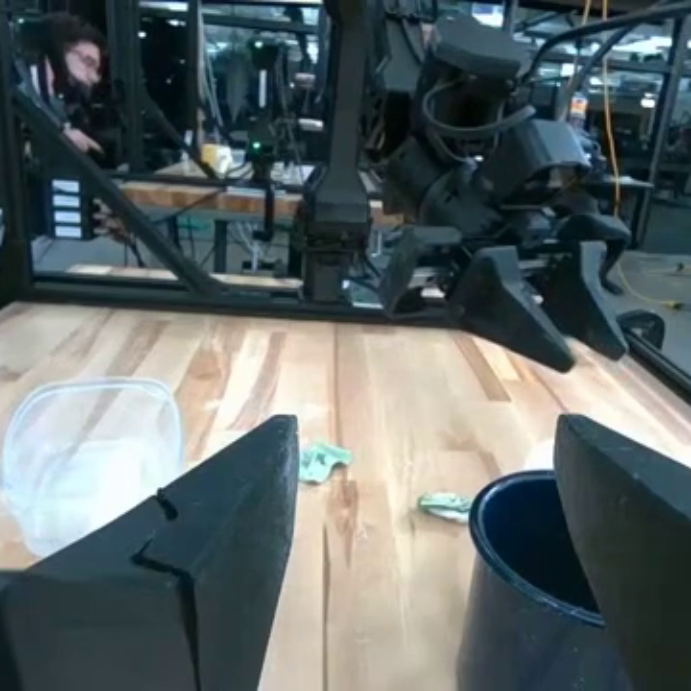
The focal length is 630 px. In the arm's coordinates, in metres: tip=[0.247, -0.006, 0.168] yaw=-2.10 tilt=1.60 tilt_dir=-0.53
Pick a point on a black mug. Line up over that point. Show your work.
Black mug: pixel (536, 645)
Going straight down, the gripper lands: below the picture
Offset right in the picture: about 0.040 m
Offset up in the picture: about 0.047 m
Picture right, in the arm's axes = (cos(yaw), sin(yaw)) = (cos(-2.10), sin(-2.10)) = (-0.505, -0.863)
Picture up, in the arm's axes = (-sin(yaw), cos(yaw)) = (0.863, -0.505)
Move = offset right * picture right + offset up * picture up = 0.040 * (-0.505, -0.863) + 0.047 * (0.863, -0.505) = (0.020, -0.058) m
New position = tip + move = (0.247, -0.006) + (0.020, -0.058) = (0.267, -0.064) m
Distance to move = sqrt(0.020^2 + (-0.058)^2) = 0.061 m
Lined up to begin with (within 0.02 m)? 0.061 >= 0.02, so no
